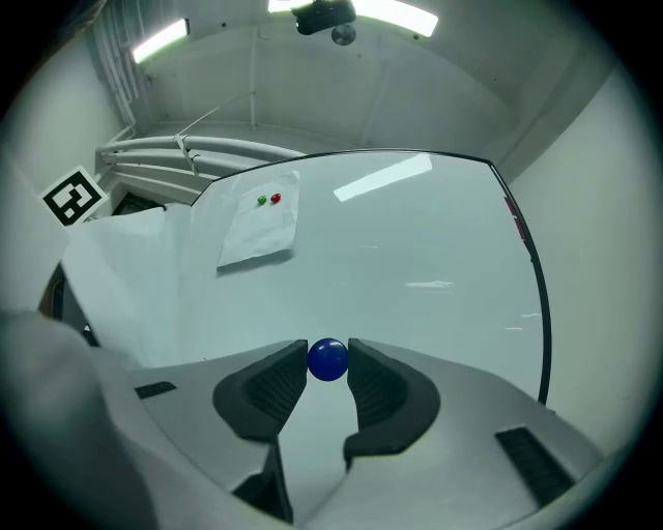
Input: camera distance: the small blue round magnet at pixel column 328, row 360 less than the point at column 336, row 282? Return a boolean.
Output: True
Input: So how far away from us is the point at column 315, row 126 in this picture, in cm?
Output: Estimated at 161.7 cm.
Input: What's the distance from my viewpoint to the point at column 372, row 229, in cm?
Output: Close to 26.2 cm.
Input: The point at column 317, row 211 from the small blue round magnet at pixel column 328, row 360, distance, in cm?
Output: They're about 28.2 cm apart.
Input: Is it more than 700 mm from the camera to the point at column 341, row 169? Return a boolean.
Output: False
